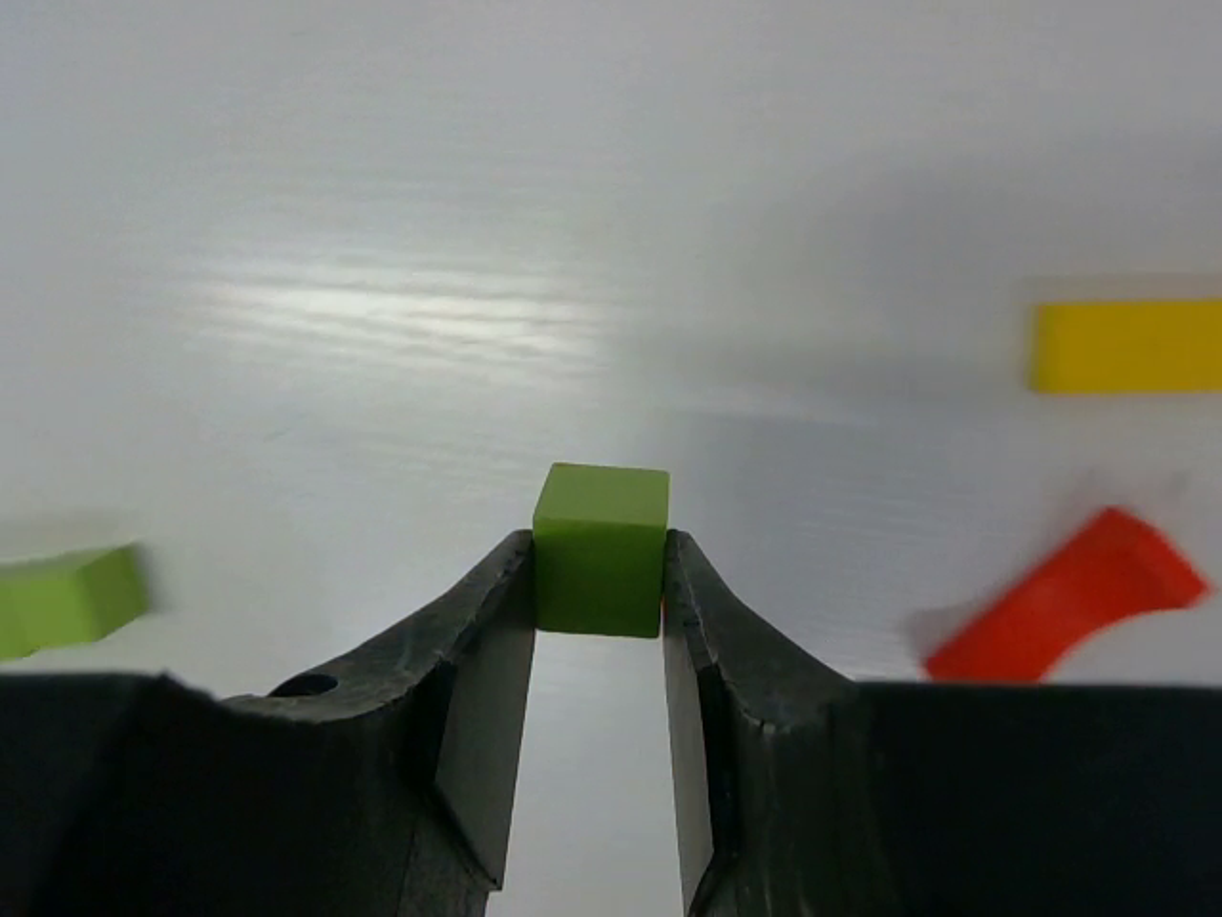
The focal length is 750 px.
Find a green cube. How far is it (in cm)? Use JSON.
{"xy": [600, 516], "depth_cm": 13.8}
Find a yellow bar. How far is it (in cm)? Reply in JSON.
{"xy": [1096, 348], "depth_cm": 20.5}
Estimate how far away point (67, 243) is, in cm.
22.8
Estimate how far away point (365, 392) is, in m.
0.231
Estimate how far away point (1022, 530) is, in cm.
22.8
